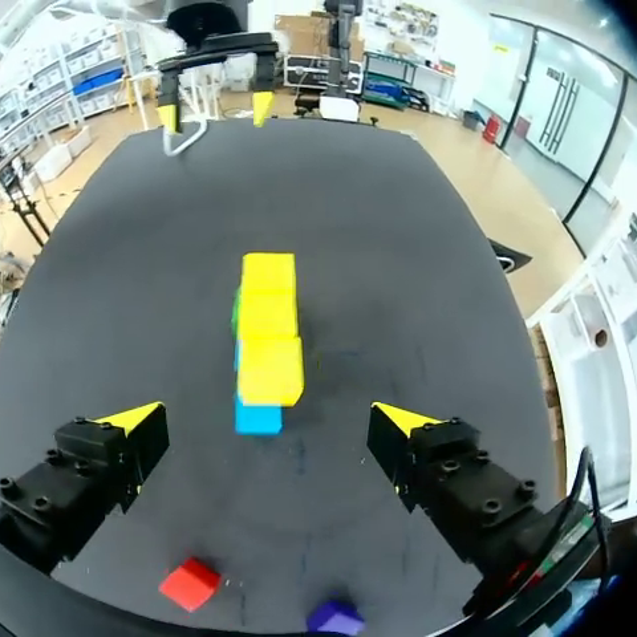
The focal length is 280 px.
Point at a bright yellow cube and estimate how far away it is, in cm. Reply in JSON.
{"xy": [271, 374], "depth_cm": 13.8}
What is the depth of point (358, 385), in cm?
22.0
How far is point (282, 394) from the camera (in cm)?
13.7
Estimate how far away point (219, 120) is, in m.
0.518
